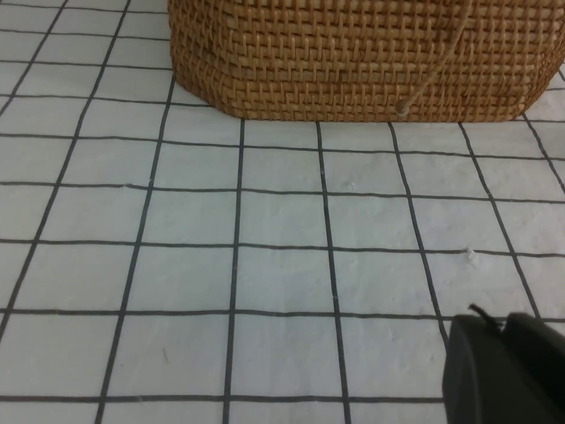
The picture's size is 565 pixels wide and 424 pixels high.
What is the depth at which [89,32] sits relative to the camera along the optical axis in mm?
399

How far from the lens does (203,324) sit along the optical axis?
239 millimetres

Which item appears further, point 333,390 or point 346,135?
point 346,135

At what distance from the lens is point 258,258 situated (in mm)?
267

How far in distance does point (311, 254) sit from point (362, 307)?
39 mm

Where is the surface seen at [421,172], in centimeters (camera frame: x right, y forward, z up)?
(8.4, 32.1, 2.4)

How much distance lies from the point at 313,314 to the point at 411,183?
0.112 metres

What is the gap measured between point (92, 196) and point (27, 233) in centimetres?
3.7

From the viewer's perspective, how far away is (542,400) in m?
0.081

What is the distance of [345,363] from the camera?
0.231 metres

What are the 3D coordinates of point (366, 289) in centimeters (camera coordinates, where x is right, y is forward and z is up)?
(4.1, 25.9, -3.8)

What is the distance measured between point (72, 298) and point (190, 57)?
16.8cm

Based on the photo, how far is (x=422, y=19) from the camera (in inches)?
11.74

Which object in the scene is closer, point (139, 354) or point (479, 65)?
point (139, 354)

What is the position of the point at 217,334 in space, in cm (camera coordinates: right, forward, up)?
(-2.9, 23.7, -5.5)

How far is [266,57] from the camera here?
12.25 inches

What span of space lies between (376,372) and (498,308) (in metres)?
0.073

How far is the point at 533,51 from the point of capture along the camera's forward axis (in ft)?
1.051

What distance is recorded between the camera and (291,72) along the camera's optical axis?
1.046 feet

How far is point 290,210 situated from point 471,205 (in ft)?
0.341

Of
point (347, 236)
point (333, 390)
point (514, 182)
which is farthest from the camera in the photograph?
point (514, 182)

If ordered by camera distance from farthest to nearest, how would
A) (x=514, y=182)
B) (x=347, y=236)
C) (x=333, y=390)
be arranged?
(x=514, y=182) > (x=347, y=236) > (x=333, y=390)

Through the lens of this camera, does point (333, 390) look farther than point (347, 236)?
No
